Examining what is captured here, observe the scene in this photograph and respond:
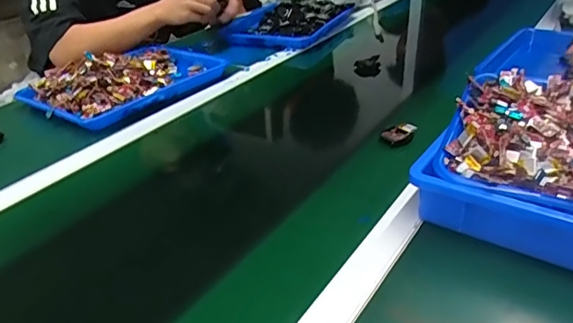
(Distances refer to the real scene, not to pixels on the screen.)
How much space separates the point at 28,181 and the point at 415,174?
555mm

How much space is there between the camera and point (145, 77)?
0.887 m

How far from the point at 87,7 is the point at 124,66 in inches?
14.28

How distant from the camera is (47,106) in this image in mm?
803

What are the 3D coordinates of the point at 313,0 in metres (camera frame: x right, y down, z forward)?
(0.073, -0.429, 1.316)

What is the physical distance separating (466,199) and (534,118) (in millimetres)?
150

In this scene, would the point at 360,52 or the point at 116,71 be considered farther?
the point at 360,52

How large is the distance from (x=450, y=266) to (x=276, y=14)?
0.921 meters

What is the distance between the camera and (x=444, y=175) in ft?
1.639

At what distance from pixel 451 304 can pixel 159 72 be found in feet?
2.212

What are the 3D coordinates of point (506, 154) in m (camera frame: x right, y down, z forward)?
(0.221, -0.007, 0.496)

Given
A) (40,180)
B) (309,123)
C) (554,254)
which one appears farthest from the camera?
(309,123)

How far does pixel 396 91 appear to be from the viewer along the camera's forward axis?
1907 millimetres

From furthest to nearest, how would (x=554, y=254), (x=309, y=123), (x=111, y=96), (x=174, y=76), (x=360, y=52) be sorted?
(x=309, y=123), (x=360, y=52), (x=174, y=76), (x=111, y=96), (x=554, y=254)

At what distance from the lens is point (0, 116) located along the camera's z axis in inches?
32.70

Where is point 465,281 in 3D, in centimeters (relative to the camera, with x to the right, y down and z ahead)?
(17.1, 11.5, 47.3)

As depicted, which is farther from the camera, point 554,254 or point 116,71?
point 116,71

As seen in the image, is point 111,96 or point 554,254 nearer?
point 554,254

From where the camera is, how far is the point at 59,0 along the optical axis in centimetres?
103.9

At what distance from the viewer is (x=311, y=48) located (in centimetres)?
111.9

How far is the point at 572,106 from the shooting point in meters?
0.571

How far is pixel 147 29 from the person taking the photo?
102.3 cm

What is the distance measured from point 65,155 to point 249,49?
485mm
